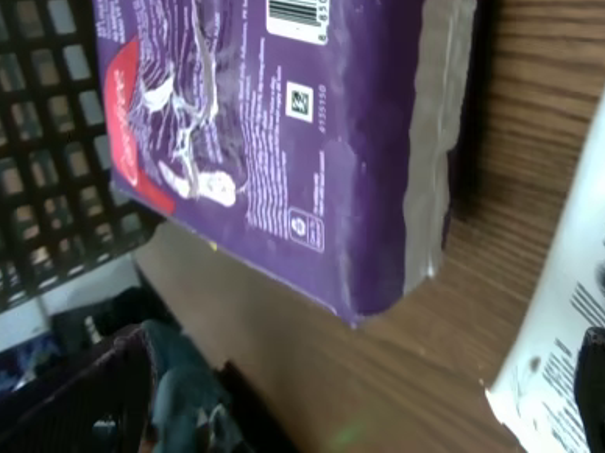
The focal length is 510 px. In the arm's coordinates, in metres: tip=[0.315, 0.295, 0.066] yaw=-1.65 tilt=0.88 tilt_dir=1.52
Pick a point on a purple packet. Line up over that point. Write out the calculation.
Purple packet: pixel (284, 0)
Where the gripper would land: (579, 221)
Offset right in the picture ≈ -0.048 m
Offset up in the picture ≈ 0.057 m
Picture right, in the arm's axes = (cos(yaw), sin(yaw)) = (cos(-1.65), sin(-1.65)) = (-0.079, -0.997)
Picture up, in the arm's axes = (-sin(yaw), cos(yaw)) = (0.997, -0.079)
Move = offset right × picture right + offset up × picture up = -0.048 × (-0.079, -0.997) + 0.057 × (0.997, -0.079) = (0.061, 0.043) m
Goal = tip + move = (0.315, 0.295) + (0.061, 0.043) = (0.376, 0.338) m
Length of the move = √(0.061² + 0.043²) = 0.075 m
Lined up already (within 0.02 m)? 0.075 ≥ 0.02, so no
